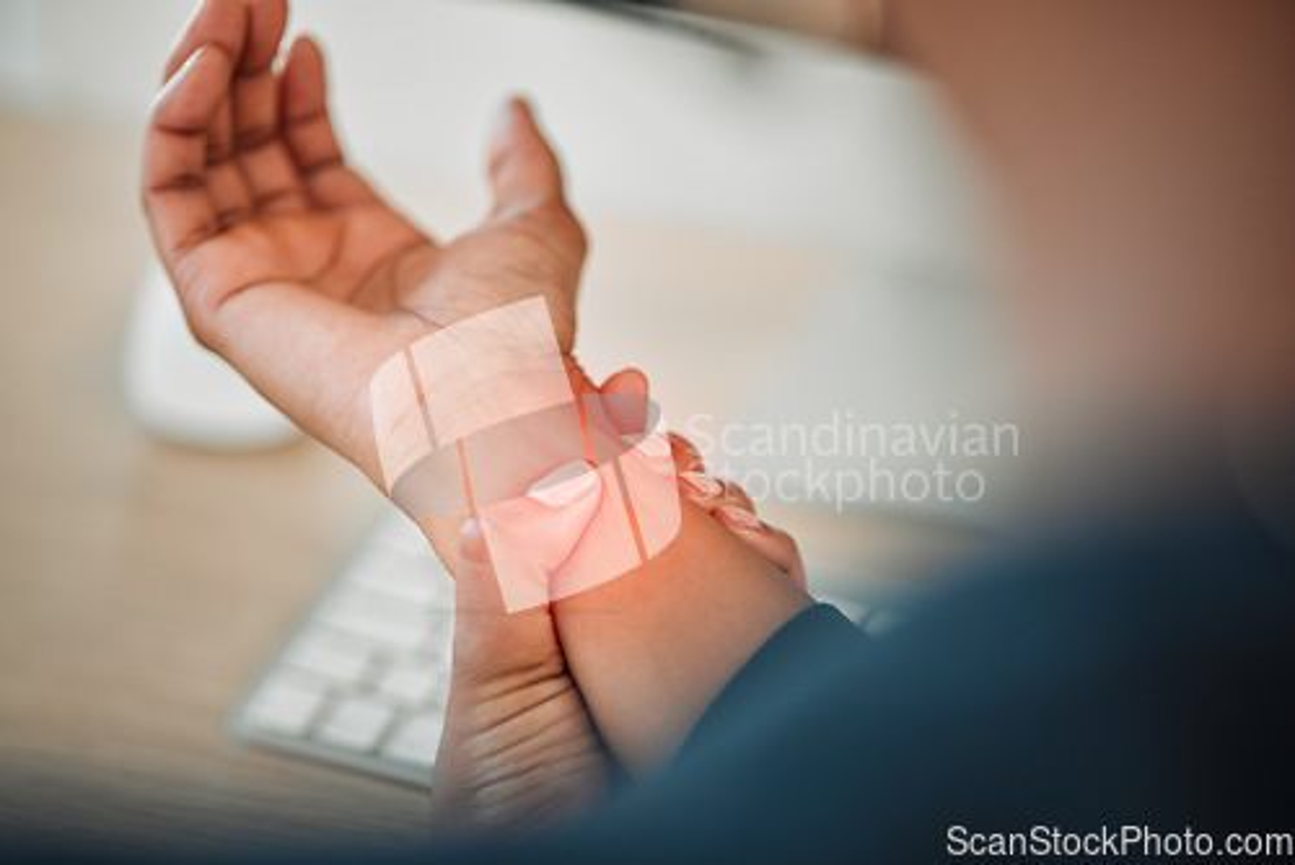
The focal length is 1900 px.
Say the depth of the white computer keyboard. [millimeters]

731 millimetres

is the point at (37, 607) further away than 1000 millimetres from cam
Reply YES or NO.

NO

Measure how far the point at (63, 451) and the white computer keyboard seen at (382, 661) are from each other. [millimeters]

213 millimetres

Guess how far the point at (63, 451) is from the lens. [millimeters]

848 millimetres

Does the point at (356, 247) sit beyond the 440 millimetres mark from the camera? Reply YES or NO.

YES

